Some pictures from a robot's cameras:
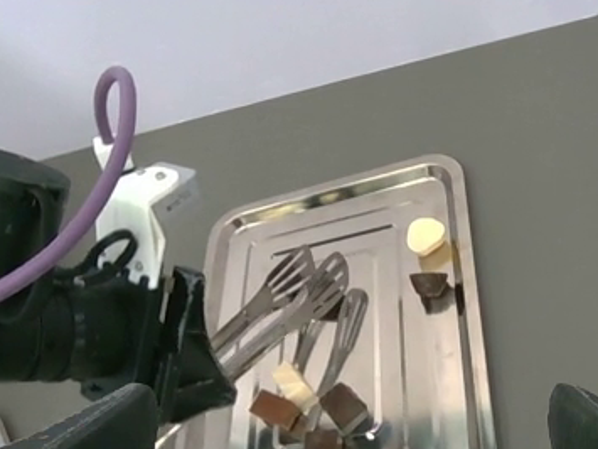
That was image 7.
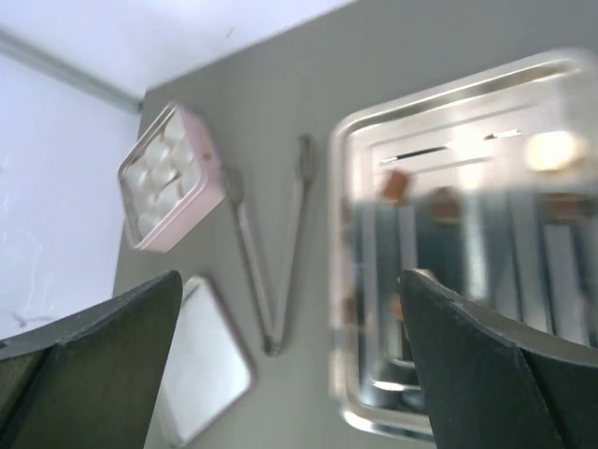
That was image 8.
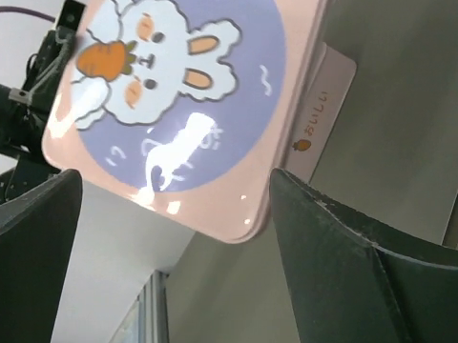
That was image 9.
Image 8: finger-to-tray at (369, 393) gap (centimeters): 28
